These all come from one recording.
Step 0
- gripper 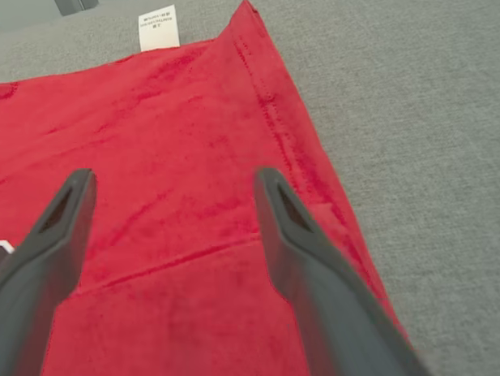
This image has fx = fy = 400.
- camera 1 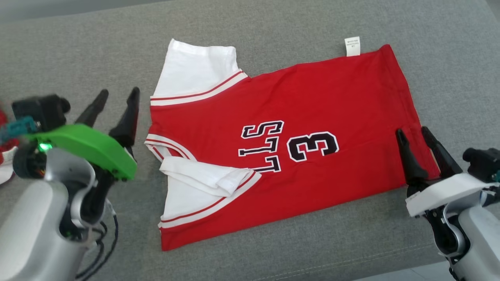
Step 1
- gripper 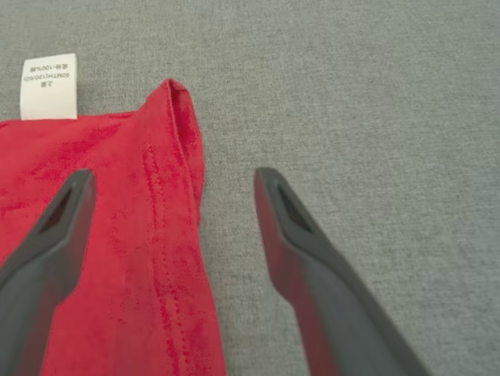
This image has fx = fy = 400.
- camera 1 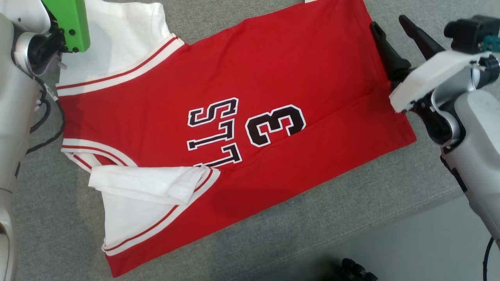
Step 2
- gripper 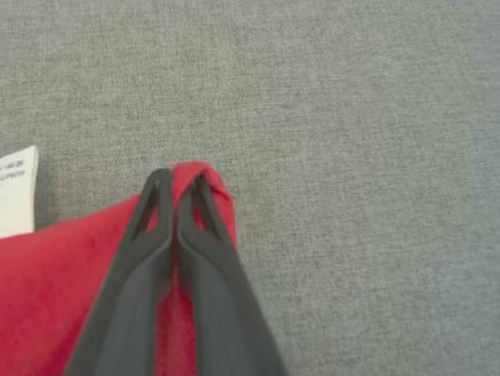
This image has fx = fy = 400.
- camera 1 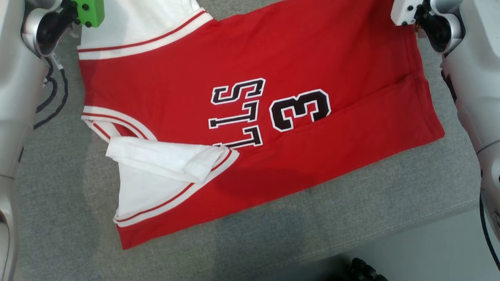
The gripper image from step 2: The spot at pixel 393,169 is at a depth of 17.0 cm.
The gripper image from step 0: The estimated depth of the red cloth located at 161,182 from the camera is 18.7 cm.
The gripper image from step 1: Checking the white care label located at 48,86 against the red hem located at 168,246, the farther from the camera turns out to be the white care label.
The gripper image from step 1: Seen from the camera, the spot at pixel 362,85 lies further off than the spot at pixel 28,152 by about 5.4 cm.
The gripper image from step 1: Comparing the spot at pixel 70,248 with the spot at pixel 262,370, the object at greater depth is the spot at pixel 262,370.
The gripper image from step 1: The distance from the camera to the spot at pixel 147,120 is 16.4 cm.
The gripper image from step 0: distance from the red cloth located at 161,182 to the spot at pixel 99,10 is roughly 25.1 cm
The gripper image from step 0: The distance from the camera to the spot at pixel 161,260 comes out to 16.3 cm.
